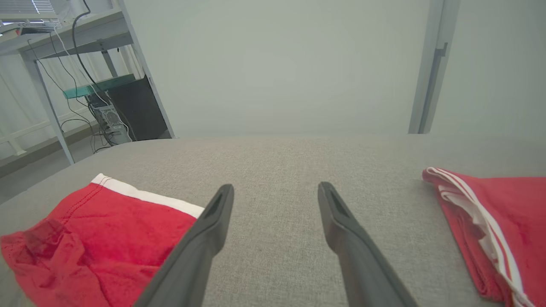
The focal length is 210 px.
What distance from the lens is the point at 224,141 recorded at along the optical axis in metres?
0.500

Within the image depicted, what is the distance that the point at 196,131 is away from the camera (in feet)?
3.098

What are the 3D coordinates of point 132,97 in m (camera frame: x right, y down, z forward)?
(-1.039, -0.547, 1.538)

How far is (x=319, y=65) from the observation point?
667 mm

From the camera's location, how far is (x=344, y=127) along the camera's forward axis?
0.753m

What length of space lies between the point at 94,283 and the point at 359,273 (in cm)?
21.1

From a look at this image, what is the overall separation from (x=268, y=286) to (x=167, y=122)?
3.181 feet

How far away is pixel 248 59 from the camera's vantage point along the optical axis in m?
0.717

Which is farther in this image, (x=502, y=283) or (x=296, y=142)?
(x=296, y=142)

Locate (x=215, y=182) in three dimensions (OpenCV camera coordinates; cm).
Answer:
(-8.9, 1.7, 33.1)

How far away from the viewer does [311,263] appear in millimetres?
197

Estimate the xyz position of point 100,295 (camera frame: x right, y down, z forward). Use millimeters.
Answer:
(-136, 98, 161)

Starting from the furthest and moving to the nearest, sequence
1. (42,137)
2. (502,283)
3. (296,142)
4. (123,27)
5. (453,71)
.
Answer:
(42,137)
(123,27)
(453,71)
(296,142)
(502,283)

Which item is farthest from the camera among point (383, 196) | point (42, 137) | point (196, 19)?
point (42, 137)

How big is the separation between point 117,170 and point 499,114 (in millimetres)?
1025

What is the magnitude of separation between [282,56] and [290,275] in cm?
68.0

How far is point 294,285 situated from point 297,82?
0.669 metres

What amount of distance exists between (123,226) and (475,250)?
1.077 ft

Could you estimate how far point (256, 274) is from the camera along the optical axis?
19.7 cm

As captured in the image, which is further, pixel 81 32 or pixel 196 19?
pixel 81 32

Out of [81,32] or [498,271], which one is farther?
[81,32]

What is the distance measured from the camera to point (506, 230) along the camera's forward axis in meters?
0.166

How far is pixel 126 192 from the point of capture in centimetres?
24.2
